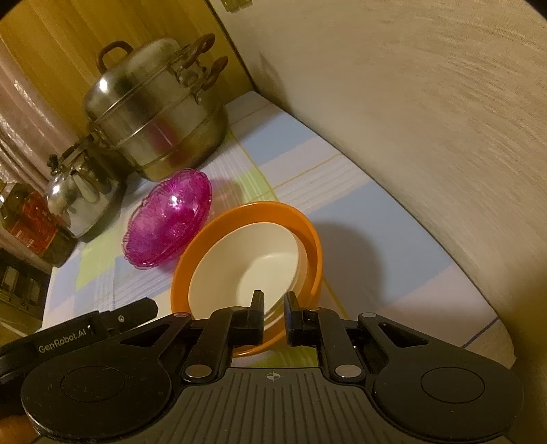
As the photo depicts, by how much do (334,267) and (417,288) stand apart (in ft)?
0.296

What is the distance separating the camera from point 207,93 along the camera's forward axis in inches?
17.17

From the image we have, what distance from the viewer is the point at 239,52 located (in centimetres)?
55.6

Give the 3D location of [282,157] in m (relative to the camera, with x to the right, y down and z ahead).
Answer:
(0.017, -0.130, 0.407)

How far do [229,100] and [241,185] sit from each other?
406mm

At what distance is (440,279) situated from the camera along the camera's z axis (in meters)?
0.205

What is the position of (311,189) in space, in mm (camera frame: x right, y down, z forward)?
(54, -64, 340)

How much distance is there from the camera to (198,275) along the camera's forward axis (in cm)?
24.6

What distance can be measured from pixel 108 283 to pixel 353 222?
45.5cm

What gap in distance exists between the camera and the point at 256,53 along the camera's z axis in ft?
1.442

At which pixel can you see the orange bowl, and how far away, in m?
(308,225), 0.206 m

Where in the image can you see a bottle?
[31, 222]

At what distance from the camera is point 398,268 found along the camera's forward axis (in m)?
0.230

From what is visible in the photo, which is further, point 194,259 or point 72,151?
point 72,151

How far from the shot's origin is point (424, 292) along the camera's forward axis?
20.6 centimetres

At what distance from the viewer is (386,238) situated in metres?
0.255

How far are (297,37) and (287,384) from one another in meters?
0.349

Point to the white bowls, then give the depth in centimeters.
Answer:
(246,260), 27.1 centimeters

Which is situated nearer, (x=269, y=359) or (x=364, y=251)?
(x=269, y=359)

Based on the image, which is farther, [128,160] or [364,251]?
[128,160]
